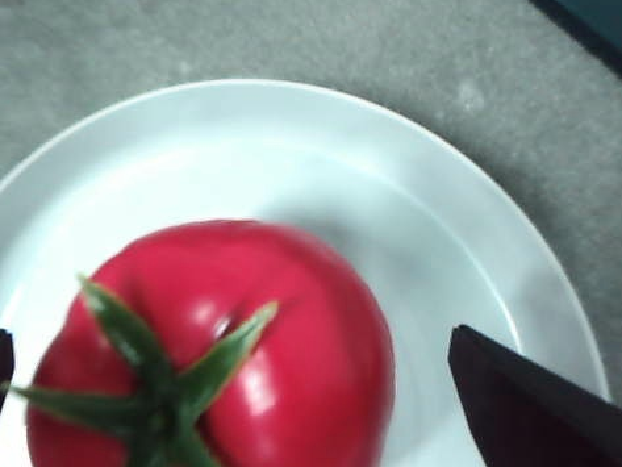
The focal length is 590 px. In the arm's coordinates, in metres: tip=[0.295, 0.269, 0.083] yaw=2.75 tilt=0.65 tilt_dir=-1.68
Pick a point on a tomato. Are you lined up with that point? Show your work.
Tomato: pixel (292, 422)
Spot straight below the gripper: (236, 345)
Error right in the picture ≈ 0.013 m
Error up in the picture ≈ -0.013 m
Picture right, in the arm's axes = (cos(yaw), sin(yaw)) = (cos(2.75), sin(2.75)) = (-0.924, 0.382)
Picture up, in the arm's axes = (-sin(yaw), cos(yaw)) = (-0.382, -0.924)
Move = error right × picture right + error up × picture up = 0.013 × (-0.924, 0.382) + (-0.013) × (-0.382, -0.924) = (-0.007, 0.017) m
New position = tip + move = (0.295, 0.269) + (-0.007, 0.017) = (0.288, 0.286) m
Length of the move = √((-0.007)² + 0.017²) = 0.018 m
Lined up (within 0.02 m)? 0.018 < 0.02, so yes
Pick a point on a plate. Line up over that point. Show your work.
Plate: pixel (318, 159)
Spot straight below the gripper: (236, 345)
Error right in the picture ≈ 0.016 m
Error up in the picture ≈ 0.054 m
Picture right, in the arm's axes = (cos(yaw), sin(yaw)) = (cos(2.75), sin(2.75)) = (-0.924, 0.382)
Picture up, in the arm's axes = (-sin(yaw), cos(yaw)) = (-0.382, -0.924)
Move = error right × picture right + error up × picture up = 0.016 × (-0.924, 0.382) + 0.054 × (-0.382, -0.924) = (-0.035, -0.044) m
New position = tip + move = (0.295, 0.269) + (-0.035, -0.044) = (0.260, 0.225) m
Length of the move = √((-0.035)² + (-0.044)²) = 0.056 m
Already lined up (within 0.02 m)? 0.056 ≥ 0.02, so no
